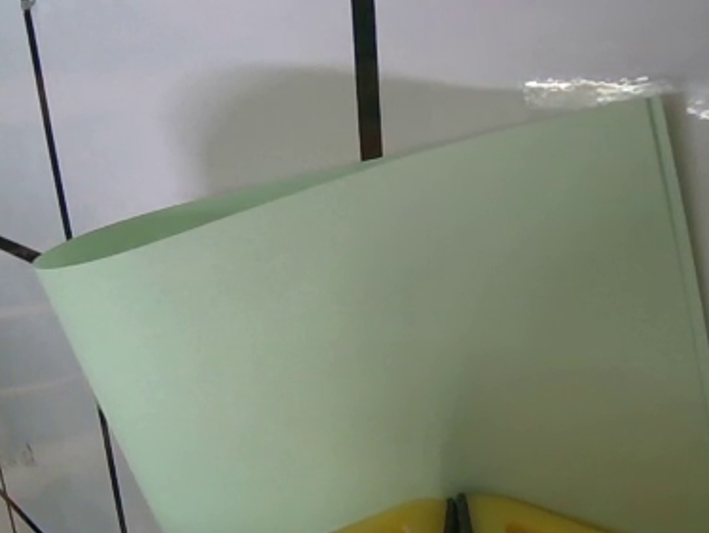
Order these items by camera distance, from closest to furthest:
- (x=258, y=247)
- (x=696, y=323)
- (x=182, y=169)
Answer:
(x=696, y=323) < (x=258, y=247) < (x=182, y=169)

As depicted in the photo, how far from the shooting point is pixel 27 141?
0.574 ft

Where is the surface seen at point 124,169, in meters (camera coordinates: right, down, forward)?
(-0.042, -0.018, 0.142)

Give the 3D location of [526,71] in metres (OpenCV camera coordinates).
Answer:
(0.017, -0.019, 0.070)

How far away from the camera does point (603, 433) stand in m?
0.071

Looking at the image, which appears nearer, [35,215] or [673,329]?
[673,329]

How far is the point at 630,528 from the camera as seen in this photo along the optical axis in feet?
0.237

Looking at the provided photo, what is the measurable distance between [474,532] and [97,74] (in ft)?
0.347

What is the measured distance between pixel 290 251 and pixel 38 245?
0.121m

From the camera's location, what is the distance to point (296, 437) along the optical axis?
0.093 meters

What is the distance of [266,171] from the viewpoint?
0.108 metres

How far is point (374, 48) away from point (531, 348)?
0.126 ft

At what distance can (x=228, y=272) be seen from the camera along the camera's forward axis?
0.089m

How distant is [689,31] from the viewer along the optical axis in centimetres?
5.8

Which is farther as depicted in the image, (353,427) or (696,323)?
(353,427)

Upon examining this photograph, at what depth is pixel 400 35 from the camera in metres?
0.082

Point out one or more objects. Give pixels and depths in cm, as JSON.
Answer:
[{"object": "paper", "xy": [406, 348], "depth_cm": 8.3}]
